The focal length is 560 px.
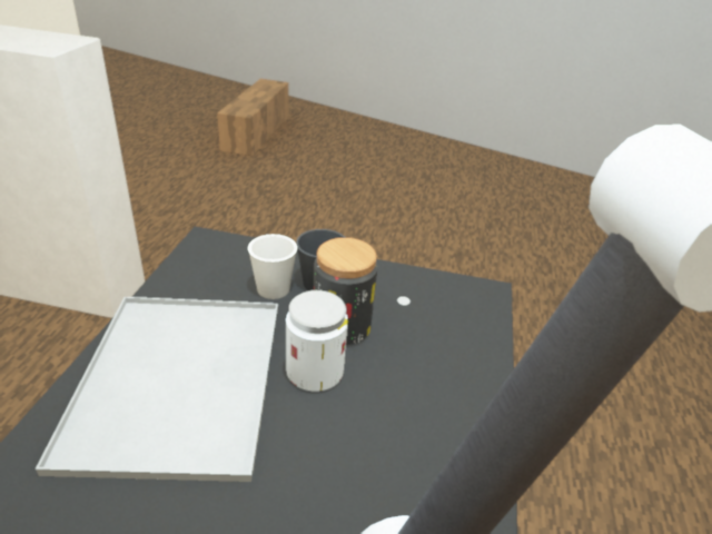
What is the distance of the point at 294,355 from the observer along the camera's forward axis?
2.352ft

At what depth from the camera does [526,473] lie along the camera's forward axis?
0.292 m

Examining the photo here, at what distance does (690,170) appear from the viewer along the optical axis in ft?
0.711

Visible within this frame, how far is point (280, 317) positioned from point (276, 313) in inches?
0.50

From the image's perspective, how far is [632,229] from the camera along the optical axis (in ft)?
0.764

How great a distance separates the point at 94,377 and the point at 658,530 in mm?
1641

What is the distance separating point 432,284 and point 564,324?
701 mm

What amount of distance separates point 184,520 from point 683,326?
2.425m

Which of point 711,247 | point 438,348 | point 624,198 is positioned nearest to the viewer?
point 711,247

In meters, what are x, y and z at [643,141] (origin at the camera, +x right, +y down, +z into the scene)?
(0.123, -0.054, 0.240)

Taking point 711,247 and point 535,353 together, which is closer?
point 711,247

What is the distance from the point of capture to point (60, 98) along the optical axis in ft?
5.565

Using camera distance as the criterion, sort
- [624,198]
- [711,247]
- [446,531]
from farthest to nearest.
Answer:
[446,531] → [624,198] → [711,247]

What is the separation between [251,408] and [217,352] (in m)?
0.117

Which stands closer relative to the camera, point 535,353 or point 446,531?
point 535,353

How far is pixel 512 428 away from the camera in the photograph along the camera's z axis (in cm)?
28.5

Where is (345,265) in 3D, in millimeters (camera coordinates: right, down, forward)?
(-14, -2, 751)

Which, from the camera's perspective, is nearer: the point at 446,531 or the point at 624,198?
the point at 624,198

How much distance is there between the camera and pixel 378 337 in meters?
0.843

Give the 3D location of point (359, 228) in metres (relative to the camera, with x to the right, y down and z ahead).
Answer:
(0.020, -0.198, 2.889)

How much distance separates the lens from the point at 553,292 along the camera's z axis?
2555mm

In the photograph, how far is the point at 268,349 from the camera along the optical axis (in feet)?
2.628

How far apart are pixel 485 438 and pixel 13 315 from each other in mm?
2349
